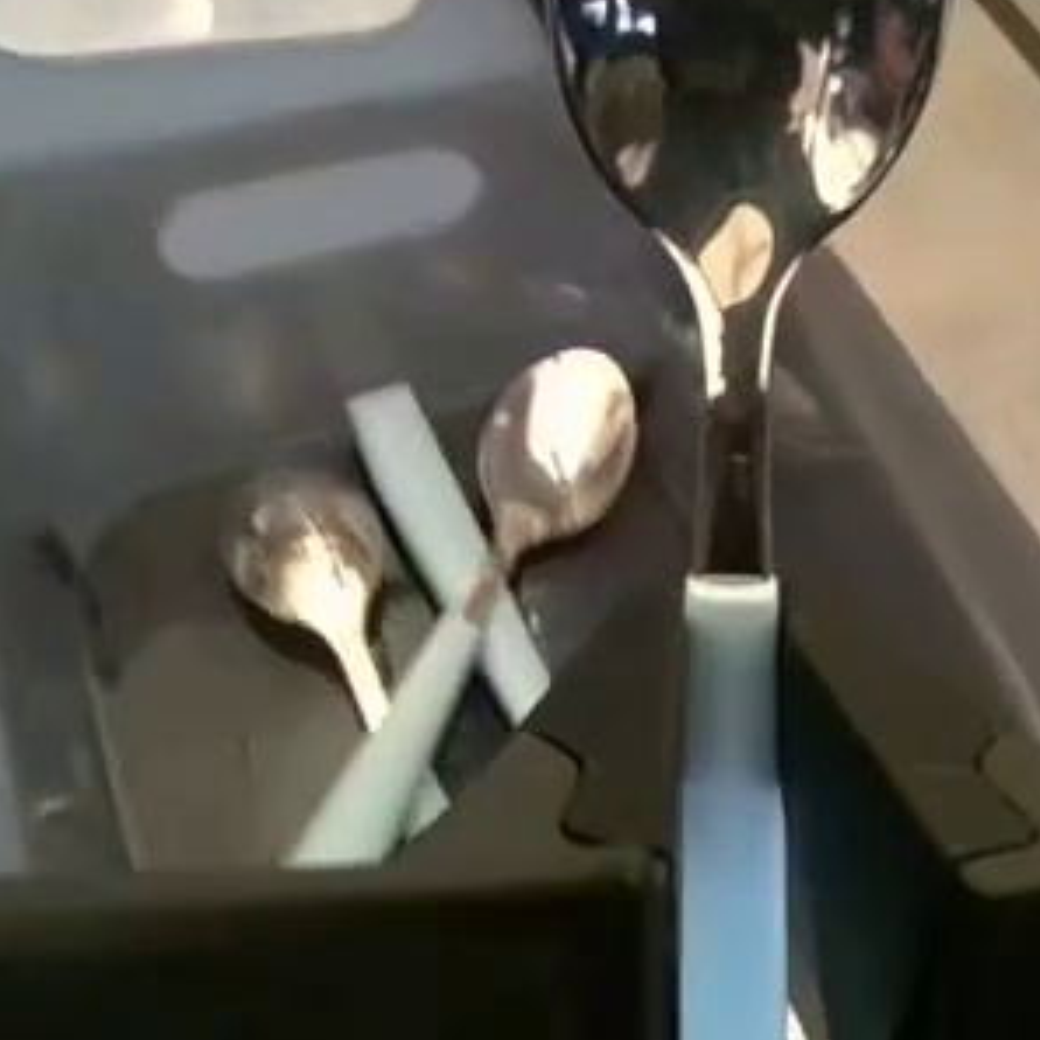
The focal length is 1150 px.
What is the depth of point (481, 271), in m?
0.287
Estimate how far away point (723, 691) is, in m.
0.096
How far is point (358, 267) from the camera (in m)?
0.281
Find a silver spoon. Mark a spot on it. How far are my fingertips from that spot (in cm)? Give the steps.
Where the fingertips would meet: at (713, 662), depth ≈ 10.9 cm
Silver spoon: at (299, 541), depth ≈ 22.8 cm
Ahead = object depth - fingertip depth = 22.8 - 10.9 = 11.9 cm
Right of the fingertips ≈ -7.1 cm
Down from the fingertips ≈ -0.4 cm
Distance = √(ahead² + right² + down²) = √(11.9² + (-7.1)² + (-0.4)²) = 13.9 cm
